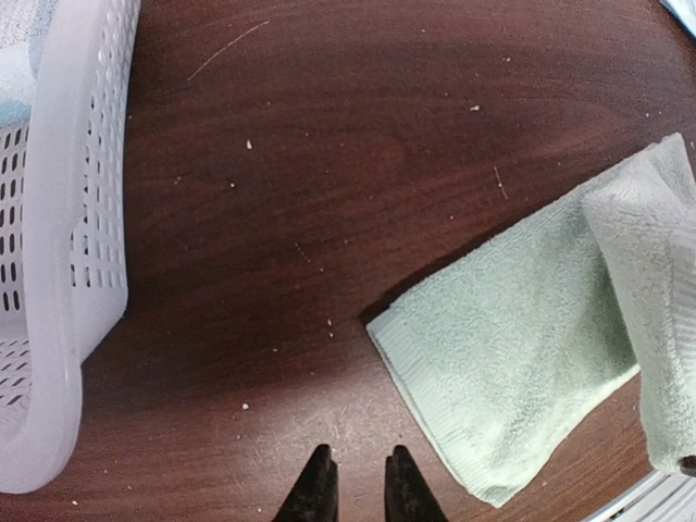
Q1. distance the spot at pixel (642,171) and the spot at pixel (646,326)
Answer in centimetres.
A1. ~10.4 centimetres

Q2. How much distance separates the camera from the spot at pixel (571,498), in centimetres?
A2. Roughly 18.6 centimetres from the viewpoint.

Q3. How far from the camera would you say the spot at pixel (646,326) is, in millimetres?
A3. Roughly 155 millimetres from the viewpoint.

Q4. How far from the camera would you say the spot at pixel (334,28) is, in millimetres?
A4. It's roughly 172 millimetres from the lens.

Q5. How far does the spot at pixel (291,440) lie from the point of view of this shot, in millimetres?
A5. Close to 166 millimetres.

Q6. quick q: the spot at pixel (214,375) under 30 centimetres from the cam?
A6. Yes.

